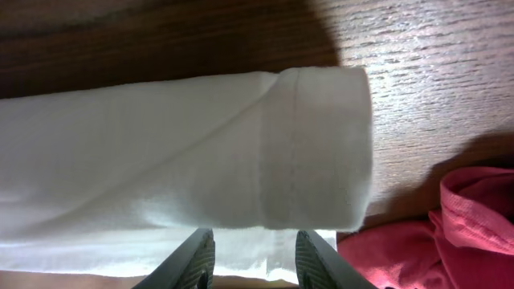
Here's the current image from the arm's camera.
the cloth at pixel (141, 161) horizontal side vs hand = Left
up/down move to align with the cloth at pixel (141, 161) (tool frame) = Up by 35 mm
